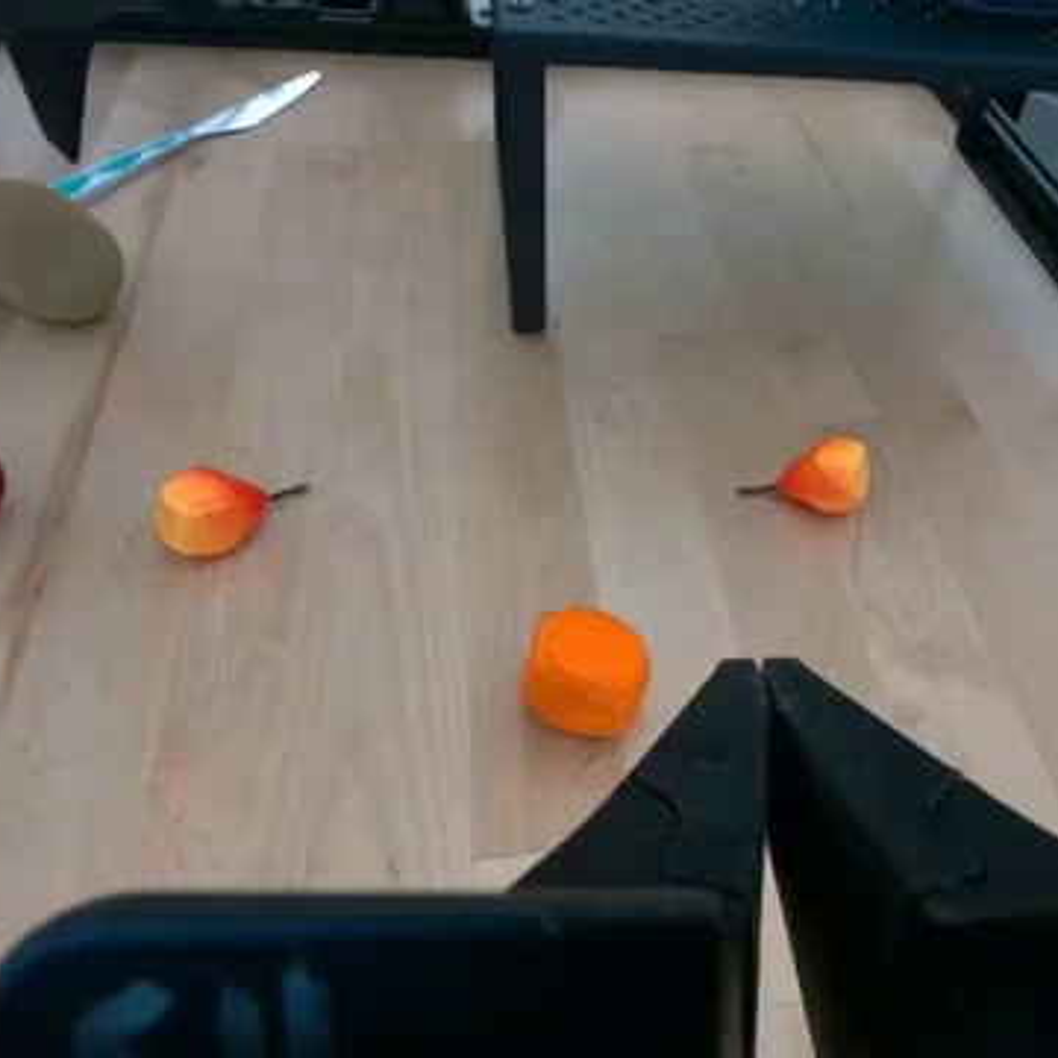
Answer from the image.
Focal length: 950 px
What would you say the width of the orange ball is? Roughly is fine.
The width of the orange ball is 37 mm.
